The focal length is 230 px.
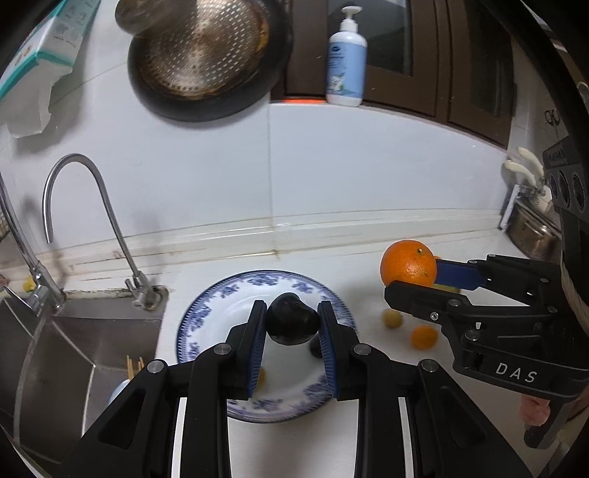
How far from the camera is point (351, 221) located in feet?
1.325

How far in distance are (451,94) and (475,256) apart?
38.2cm

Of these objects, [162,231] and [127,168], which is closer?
[127,168]

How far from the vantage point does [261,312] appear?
113mm

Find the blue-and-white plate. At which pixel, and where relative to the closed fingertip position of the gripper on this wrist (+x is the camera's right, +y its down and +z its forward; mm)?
(206, 316), offset (-112, 52, 143)

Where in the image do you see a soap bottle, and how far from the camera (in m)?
[346, 62], 0.243 m

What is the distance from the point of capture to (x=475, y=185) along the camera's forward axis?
1.348 feet

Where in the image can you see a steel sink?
(55, 349)

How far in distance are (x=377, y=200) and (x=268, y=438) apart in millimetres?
401

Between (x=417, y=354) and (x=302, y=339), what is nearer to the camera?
(x=302, y=339)

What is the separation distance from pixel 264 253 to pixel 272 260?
0.022 metres

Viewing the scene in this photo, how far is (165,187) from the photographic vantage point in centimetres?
30.4

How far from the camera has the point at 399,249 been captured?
13.6 centimetres

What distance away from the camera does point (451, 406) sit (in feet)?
0.151

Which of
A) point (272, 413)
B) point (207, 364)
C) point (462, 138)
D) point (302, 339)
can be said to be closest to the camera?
point (207, 364)

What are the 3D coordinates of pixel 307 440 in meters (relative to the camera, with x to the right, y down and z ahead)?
(0.015, 0.182, 0.159)

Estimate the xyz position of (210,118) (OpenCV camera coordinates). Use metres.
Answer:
(-0.110, -0.176, 0.252)

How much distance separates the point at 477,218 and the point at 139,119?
0.767 m

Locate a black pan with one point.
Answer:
(202, 55)

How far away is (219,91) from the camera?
0.694 feet

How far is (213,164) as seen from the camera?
0.301 metres

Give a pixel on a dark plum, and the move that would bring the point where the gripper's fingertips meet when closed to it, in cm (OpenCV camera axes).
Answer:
[292,319], offset (0.0, 0.0, -2.2)
